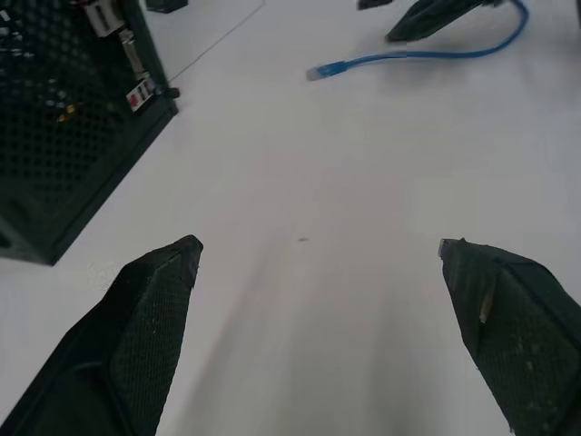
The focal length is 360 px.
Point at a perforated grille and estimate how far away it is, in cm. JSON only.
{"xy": [143, 362], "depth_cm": 6.6}
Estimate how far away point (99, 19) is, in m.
0.24
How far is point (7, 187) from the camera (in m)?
0.19
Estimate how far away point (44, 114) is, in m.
0.21
